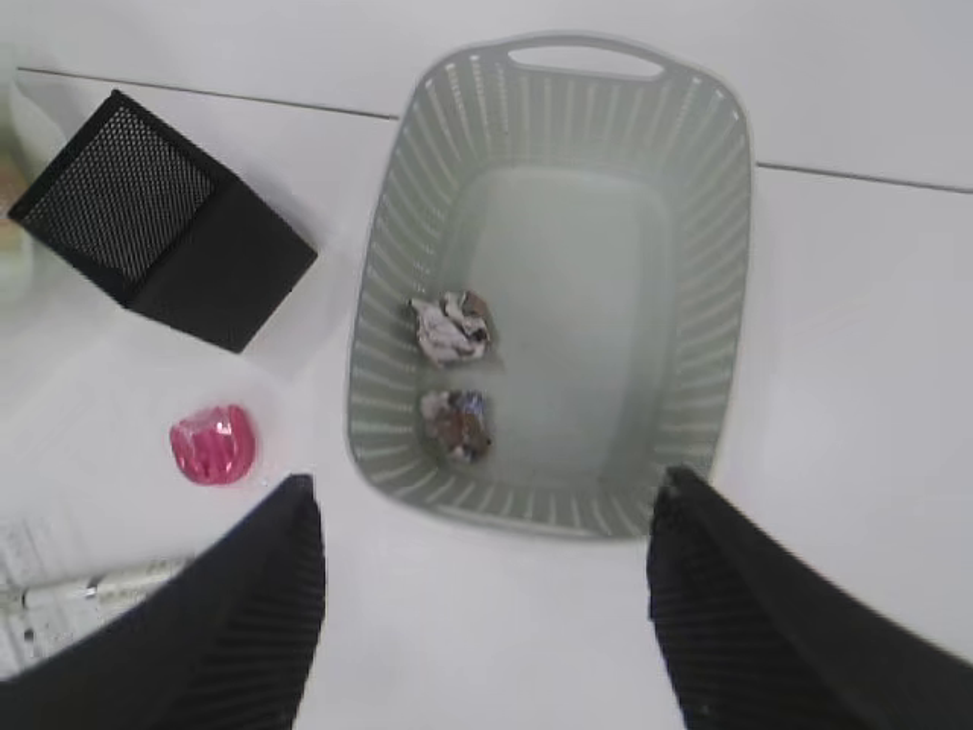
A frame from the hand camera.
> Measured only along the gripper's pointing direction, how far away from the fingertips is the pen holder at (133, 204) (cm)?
23 centimeters
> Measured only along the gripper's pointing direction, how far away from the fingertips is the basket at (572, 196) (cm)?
30 centimeters
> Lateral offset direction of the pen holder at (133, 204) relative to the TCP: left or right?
left
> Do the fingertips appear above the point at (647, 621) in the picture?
yes
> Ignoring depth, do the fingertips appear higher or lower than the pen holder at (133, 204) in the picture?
lower
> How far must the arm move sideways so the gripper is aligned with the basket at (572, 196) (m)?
0.05 meters to the right
